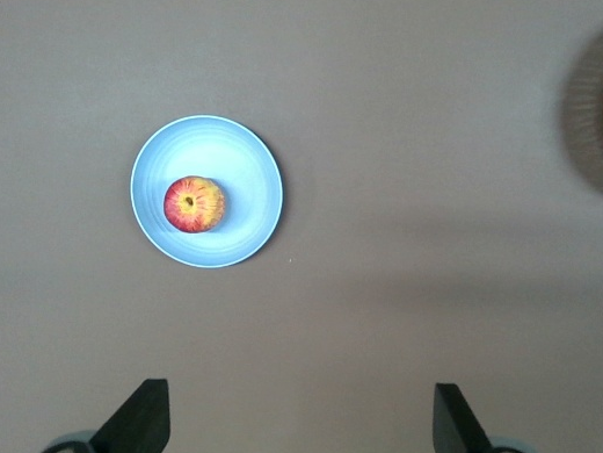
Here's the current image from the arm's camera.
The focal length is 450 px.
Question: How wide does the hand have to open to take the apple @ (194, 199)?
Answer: The apple @ (194, 199): about 7.3 centimeters.

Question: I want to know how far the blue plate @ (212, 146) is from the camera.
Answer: Maybe 59.5 centimeters.

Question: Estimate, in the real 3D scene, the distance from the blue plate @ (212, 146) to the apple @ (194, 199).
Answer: Close to 8.6 centimeters.

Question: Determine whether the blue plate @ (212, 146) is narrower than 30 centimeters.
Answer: yep

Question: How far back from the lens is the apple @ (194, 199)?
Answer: 55.1 centimeters.

